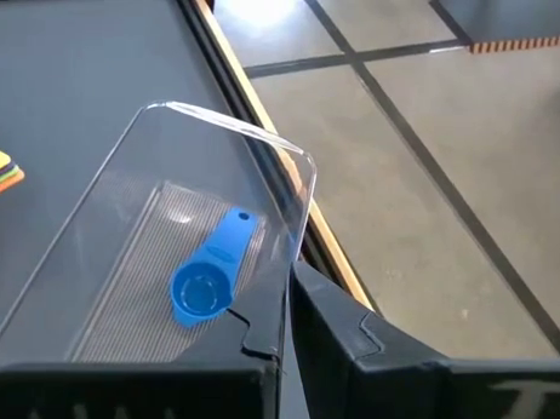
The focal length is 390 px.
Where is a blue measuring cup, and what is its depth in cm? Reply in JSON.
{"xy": [204, 279], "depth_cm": 32.6}
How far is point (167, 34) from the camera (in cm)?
51.0
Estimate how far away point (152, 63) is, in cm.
48.0
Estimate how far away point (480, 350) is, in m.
1.200
